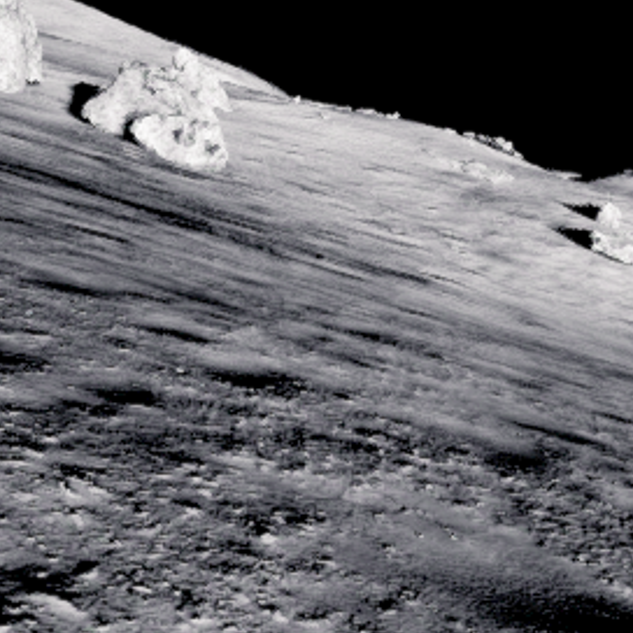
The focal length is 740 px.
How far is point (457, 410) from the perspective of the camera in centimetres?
682

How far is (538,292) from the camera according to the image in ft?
94.1

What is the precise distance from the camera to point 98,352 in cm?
506

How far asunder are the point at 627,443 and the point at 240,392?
4743 millimetres

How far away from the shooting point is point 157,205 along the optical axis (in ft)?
55.1

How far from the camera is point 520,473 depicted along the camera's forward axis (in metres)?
5.38

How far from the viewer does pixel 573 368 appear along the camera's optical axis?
12.9m

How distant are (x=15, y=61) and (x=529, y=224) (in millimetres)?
23494

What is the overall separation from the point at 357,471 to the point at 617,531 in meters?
1.87

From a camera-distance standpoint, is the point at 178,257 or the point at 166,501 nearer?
the point at 166,501

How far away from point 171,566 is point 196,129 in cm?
2445

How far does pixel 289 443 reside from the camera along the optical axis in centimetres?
442

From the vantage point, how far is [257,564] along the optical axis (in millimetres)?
2834

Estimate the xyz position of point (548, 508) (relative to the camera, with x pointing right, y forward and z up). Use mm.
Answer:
(1537, 4754, -1279)

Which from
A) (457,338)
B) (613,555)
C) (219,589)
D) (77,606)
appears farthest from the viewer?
(457,338)

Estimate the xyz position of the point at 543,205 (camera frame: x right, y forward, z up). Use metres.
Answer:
(13.07, 43.69, 6.09)

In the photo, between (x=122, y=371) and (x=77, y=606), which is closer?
(x=77, y=606)

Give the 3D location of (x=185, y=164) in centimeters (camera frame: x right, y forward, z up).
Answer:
(-434, 2600, 490)

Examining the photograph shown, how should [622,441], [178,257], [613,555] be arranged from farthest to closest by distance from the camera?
[178,257], [622,441], [613,555]

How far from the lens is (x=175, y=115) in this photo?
87.0 ft

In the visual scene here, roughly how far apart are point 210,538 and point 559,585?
182 cm

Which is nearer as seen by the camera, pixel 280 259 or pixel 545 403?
pixel 545 403

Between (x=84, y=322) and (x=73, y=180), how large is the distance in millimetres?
11273
